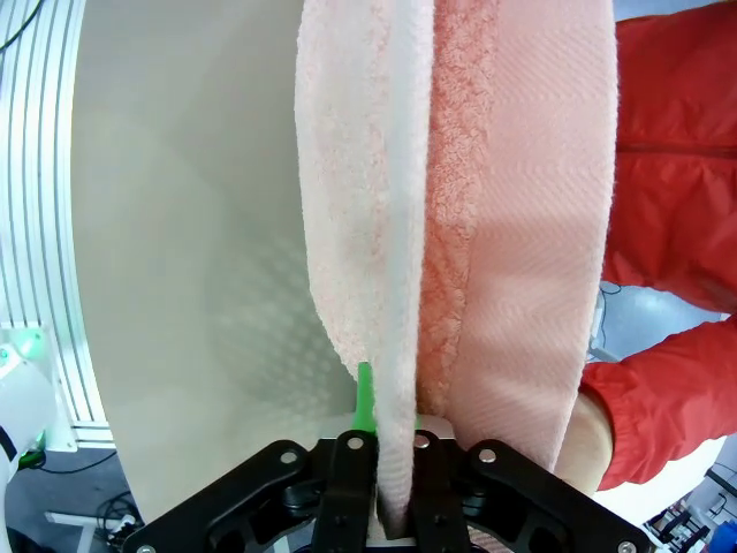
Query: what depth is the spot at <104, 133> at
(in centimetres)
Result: around 37.0 cm
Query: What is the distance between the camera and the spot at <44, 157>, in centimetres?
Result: around 45.9 cm
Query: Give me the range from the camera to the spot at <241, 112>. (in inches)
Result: around 16.1 in
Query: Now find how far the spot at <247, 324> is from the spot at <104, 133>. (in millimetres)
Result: around 279 mm
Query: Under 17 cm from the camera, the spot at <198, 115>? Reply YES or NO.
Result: NO
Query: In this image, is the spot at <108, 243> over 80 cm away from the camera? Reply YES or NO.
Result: NO
